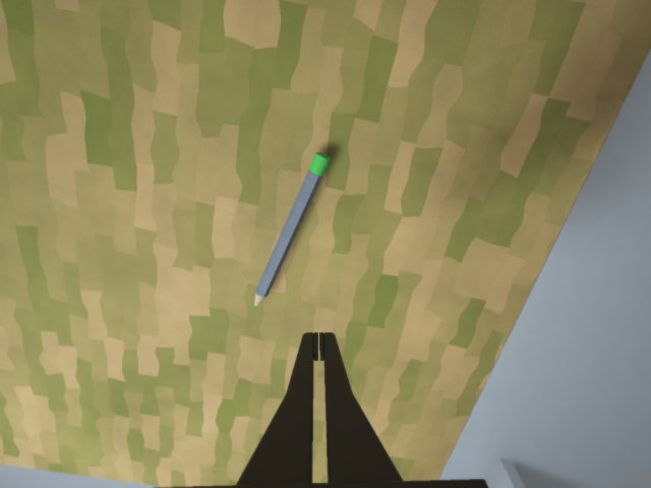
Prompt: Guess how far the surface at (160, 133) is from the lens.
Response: About 0.207 m.

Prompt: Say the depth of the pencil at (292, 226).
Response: 0.219 m.

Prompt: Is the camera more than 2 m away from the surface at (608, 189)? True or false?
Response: False.

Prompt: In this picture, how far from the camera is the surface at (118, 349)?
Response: Roughly 0.274 m.

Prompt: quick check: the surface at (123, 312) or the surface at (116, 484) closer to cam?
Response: It looks like the surface at (123, 312) is nearer.

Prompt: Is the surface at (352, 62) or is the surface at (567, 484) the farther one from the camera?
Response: It would be the surface at (567, 484).

